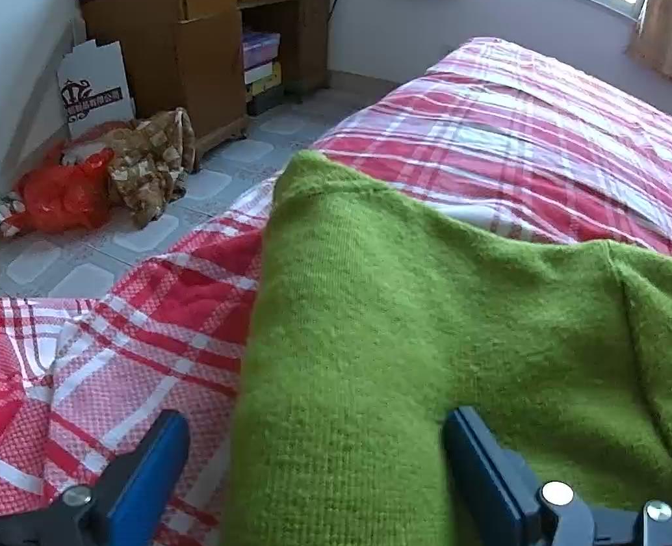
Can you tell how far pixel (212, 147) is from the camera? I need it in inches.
Approximately 55.2 inches.
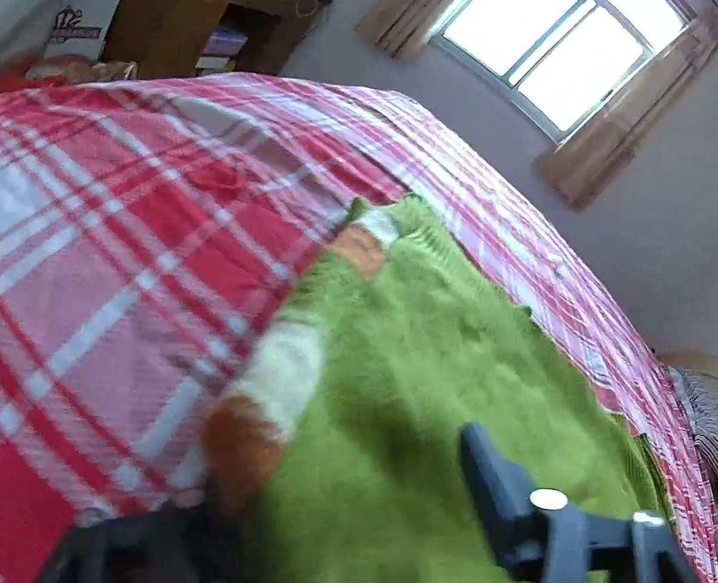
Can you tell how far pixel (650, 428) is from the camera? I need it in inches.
Approximately 17.9 inches.
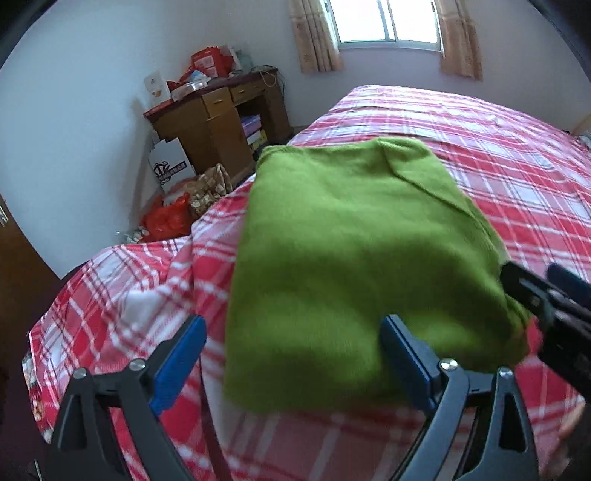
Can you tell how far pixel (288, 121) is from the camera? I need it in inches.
Approximately 82.9 inches.
